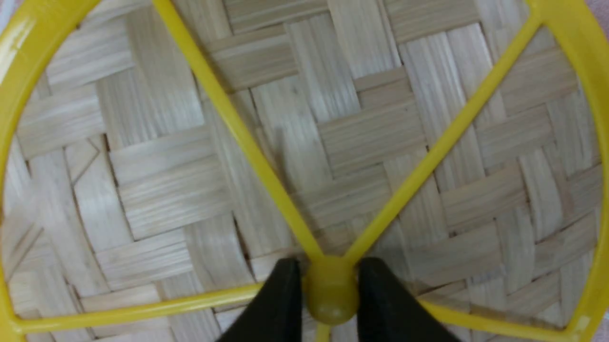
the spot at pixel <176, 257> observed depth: 12.8cm
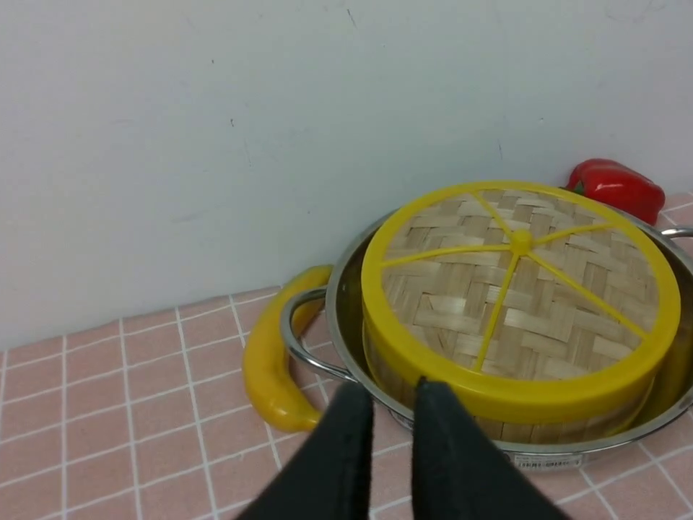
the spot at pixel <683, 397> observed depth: 38.7cm
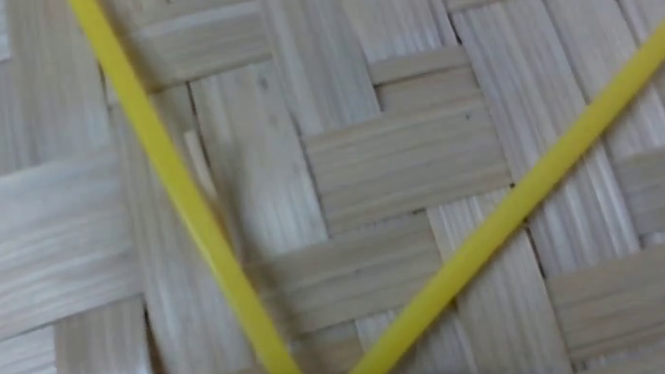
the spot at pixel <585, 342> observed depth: 11.7cm
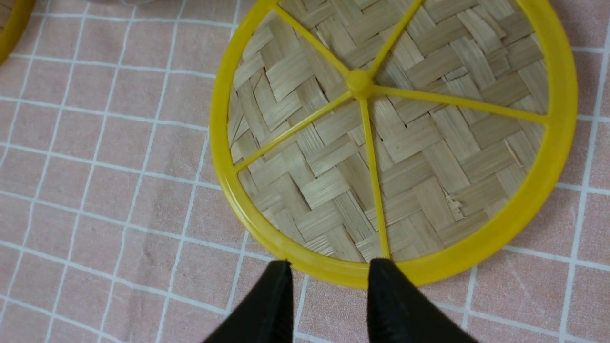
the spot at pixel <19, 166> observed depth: 37.9cm
